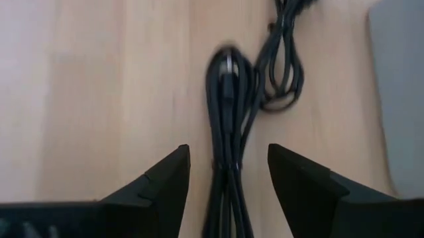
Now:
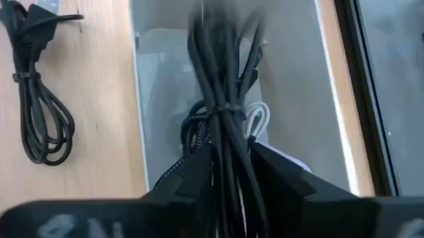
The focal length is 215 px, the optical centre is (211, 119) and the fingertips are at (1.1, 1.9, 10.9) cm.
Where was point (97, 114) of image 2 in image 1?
[331, 73]
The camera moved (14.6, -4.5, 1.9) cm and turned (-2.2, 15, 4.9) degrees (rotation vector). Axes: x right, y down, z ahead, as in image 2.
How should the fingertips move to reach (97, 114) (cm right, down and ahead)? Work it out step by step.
Same point in image 1: (331, 73)
Lens distortion: small
With the camera's turn undone = (331, 73) rotated by (2.2, -15, -4.9) degrees = (262, 62)
Shift in x = 262 − 97 = 165 px
Pixels from centre = 262 − 211 = 51 px
Depth = (focal length × move right − pixels from centre × move ahead) ÷ shift = (215 × 14.6 − 51 × 1.9) ÷ 165 = (3139 − 96.9) ÷ 165 = 3042.1 ÷ 165 = 18.4 cm
Right of the camera = (x − centre x) × depth ÷ focal length = (97 − 211) × 18.4 ÷ 215 = -9.8 cm
Down from the camera = (y − centre y) × depth ÷ focal length = (114 − 119) × 18.4 ÷ 215 = -0.4 cm
Offset = (right, down, depth) − fingertips = (-9.8, -0.4, 18.4) − (1.1, 1.9, 10.9) = (-10.9, -2.3, 7.5) cm
Between the fingers? no
